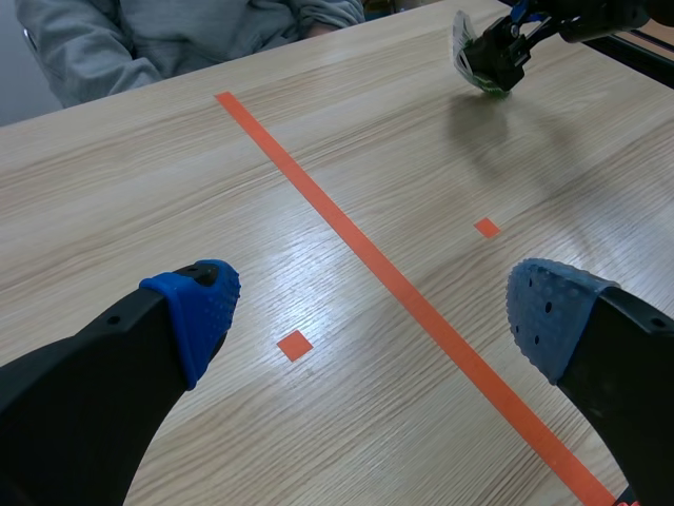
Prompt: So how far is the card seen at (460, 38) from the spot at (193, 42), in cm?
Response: 43.6 centimetres

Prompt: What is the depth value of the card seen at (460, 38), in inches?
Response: 18.6 inches

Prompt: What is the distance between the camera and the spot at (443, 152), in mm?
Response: 448 millimetres

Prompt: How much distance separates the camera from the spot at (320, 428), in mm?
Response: 280 millimetres

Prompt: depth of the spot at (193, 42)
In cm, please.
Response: 66.7 centimetres

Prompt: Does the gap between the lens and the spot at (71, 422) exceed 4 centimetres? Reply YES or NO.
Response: YES

